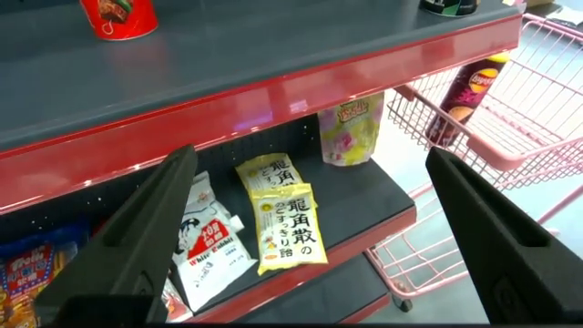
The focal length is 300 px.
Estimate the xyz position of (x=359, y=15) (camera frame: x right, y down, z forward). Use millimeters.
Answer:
(79, -178, 340)

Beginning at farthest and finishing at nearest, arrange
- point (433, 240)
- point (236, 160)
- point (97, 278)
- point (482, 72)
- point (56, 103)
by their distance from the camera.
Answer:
1. point (433, 240)
2. point (236, 160)
3. point (482, 72)
4. point (56, 103)
5. point (97, 278)

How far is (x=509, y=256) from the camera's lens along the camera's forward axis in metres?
0.077

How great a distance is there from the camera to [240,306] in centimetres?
54.4

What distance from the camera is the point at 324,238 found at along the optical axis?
0.612 m

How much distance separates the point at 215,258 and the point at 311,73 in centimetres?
40.6

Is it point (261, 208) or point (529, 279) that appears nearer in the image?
point (529, 279)

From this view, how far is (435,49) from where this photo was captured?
321 millimetres

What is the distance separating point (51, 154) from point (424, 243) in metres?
1.227

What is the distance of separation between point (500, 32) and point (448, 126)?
287mm

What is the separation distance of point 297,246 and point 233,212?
166mm

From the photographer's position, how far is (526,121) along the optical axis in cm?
82.0

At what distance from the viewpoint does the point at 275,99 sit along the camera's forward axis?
264mm

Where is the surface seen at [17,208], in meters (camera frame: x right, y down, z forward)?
(-0.195, 0.026, 0.213)

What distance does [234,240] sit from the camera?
0.574 meters

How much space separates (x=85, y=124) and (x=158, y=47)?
123 mm

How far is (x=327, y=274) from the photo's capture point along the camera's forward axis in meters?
0.950

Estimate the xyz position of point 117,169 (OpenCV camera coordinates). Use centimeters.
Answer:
(-13.5, -0.2, 23.2)

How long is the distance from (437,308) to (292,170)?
0.758 meters

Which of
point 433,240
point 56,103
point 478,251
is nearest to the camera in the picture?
point 478,251

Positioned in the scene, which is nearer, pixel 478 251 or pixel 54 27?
pixel 478 251

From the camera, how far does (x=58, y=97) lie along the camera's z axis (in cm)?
24.2

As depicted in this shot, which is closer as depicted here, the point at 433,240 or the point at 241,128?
the point at 241,128
